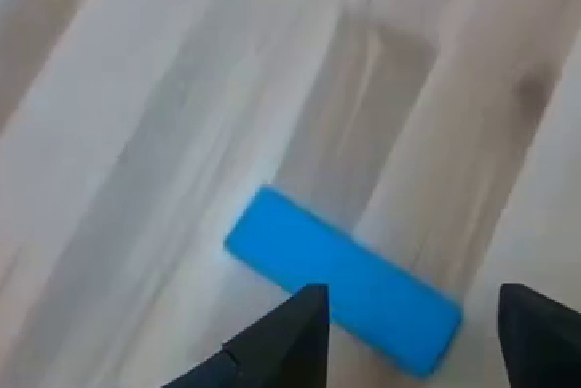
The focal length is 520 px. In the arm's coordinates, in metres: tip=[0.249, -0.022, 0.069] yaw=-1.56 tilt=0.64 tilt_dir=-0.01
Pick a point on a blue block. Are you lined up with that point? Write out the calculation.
Blue block: at (343, 280)
Spot straight below the gripper: (394, 329)
Gap right in the picture ≈ -0.015 m
Gap up in the picture ≈ 0.015 m
Picture right, in the arm's axes = (cos(yaw), sin(yaw)) = (cos(-1.56), sin(-1.56)) = (0.011, -1.000)
Picture up, in the arm's axes = (-sin(yaw), cos(yaw)) = (1.000, 0.011)
Move = gap right · picture right + gap up · picture up = -0.015 · (0.011, -1.000) + 0.015 · (1.000, 0.011) = (0.015, 0.015) m
New position = tip + move = (0.249, -0.022) + (0.015, 0.015) = (0.264, -0.007) m
Length of the move = √(0.015² + 0.015²) = 0.021 m
Lined up (within 0.02 m)? 0.021 ≥ 0.02, so no
